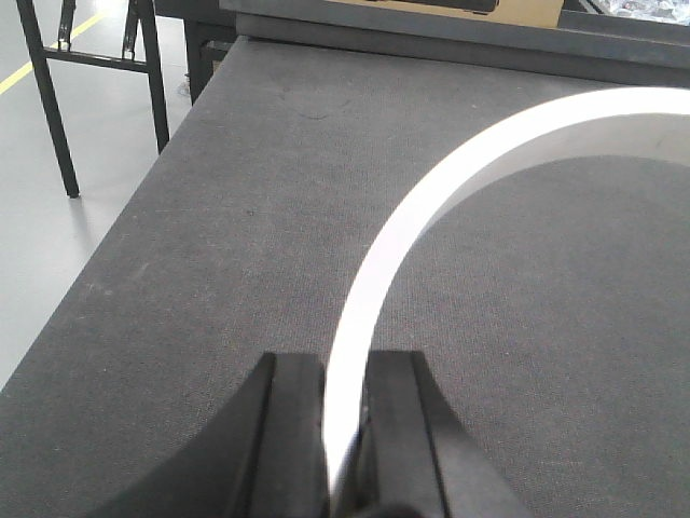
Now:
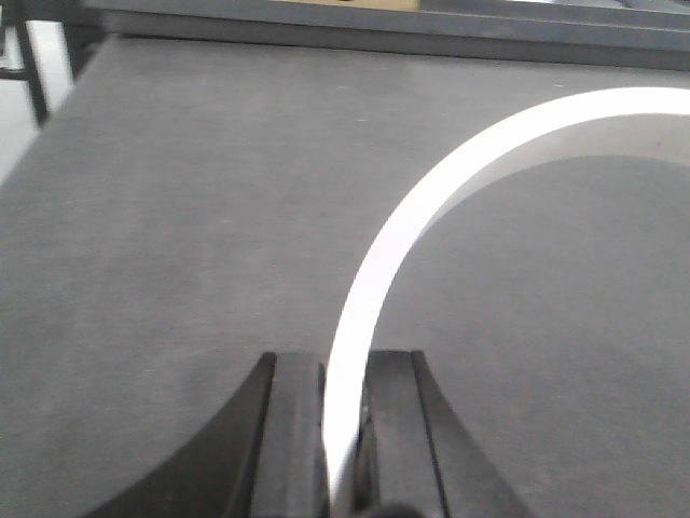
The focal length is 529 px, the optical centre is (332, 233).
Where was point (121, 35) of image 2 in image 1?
[250, 37]
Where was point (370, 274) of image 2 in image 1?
moved
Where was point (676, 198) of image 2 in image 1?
out of view
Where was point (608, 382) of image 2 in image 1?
out of view
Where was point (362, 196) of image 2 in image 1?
[503, 231]
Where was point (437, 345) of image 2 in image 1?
[601, 419]
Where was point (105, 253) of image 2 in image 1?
[241, 267]
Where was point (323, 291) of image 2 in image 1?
[467, 337]
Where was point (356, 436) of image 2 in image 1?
moved
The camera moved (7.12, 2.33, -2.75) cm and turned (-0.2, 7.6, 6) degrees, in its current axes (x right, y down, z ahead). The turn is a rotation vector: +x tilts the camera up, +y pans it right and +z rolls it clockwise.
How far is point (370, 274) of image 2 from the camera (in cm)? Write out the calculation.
Match in image 1: it moved, so can't triangulate
Estimated depth ≈ 11.9 cm
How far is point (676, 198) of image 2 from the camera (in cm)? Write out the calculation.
Match in image 1: out of view, so can't triangulate
Estimated depth ≈ 69.1 cm
